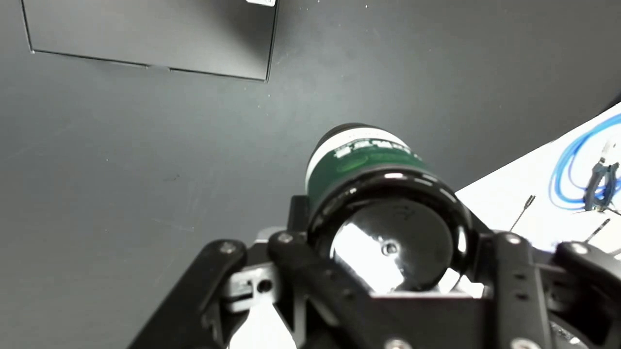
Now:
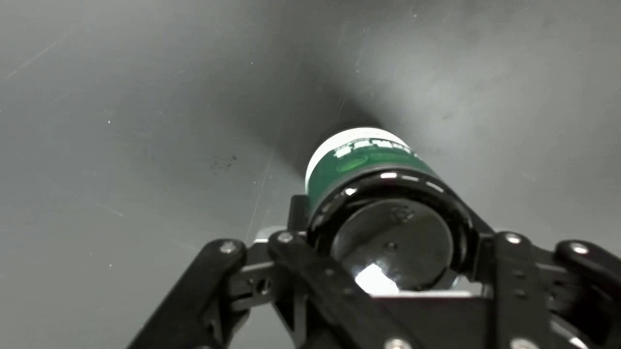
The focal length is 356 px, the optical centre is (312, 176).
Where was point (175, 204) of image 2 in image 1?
[144, 199]
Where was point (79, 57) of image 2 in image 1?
[89, 131]
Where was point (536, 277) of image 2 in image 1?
on the gripper
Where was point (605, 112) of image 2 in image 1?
hidden
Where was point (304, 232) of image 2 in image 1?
on the gripper
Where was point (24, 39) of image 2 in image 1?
[56, 123]
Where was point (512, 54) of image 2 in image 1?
[312, 131]
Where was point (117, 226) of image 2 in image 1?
[109, 211]
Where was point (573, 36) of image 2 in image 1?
[338, 124]
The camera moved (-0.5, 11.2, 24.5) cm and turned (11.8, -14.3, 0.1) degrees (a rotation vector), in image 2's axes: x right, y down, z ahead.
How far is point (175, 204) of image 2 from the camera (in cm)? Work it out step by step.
In image 1: (144, 199)
Lens distortion: small
Corrected for the turn = (144, 199) rotated by (-11.8, 14.3, -0.1) degrees = (240, 270)
Parallax in y = 270 - 204 = 66 px
Pixels from centre = 270 - 176 = 94 px
Depth = (focal length * move down - pixels from centre * move ahead) / parallax = (356 * 11.2 - 94 * 24.5) / 66 = (3987.2 - 2303) / 66 = 1684.2 / 66 = 25.5 cm
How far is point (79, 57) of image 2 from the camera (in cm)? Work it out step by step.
In image 1: (89, 131)
Lens distortion: small
Corrected for the turn = (89, 131) rotated by (-11.8, 14.3, -0.1) degrees = (199, 206)
Parallax in y = 206 - 57 = 149 px
Pixels from centre = 206 - 176 = 30 px
Depth = (focal length * move down - pixels from centre * move ahead) / parallax = (356 * 11.2 - 30 * 24.5) / 149 = (3987.2 - 735) / 149 = 3252.2 / 149 = 21.8 cm
